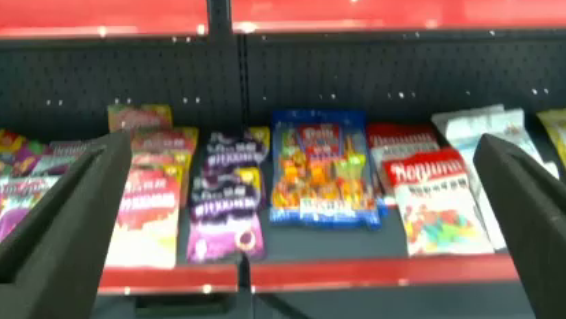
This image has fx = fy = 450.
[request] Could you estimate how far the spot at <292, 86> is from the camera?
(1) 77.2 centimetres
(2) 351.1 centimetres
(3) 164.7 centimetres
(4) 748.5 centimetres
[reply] (1)
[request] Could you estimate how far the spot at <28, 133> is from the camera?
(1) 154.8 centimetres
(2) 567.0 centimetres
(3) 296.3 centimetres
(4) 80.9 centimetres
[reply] (4)
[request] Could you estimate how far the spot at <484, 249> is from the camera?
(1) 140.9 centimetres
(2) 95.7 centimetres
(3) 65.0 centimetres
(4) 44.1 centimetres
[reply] (3)
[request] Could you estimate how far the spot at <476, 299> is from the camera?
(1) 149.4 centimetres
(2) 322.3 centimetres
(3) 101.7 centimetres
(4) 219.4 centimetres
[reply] (3)
